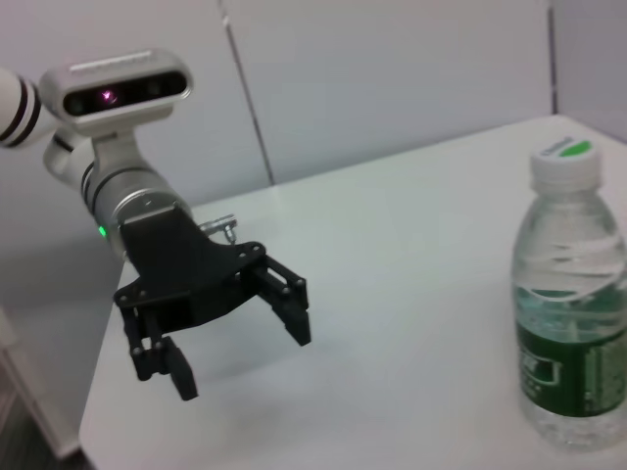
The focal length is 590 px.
Q: Where in the image can you see a bottle? Answer "None" if you can't see it.
A: <573, 333>
Q: How far is the spot at pixel <169, 354> from me, looking through this camera? Use centimetres. Tell me briefly.
A: It's 30.7 cm away.
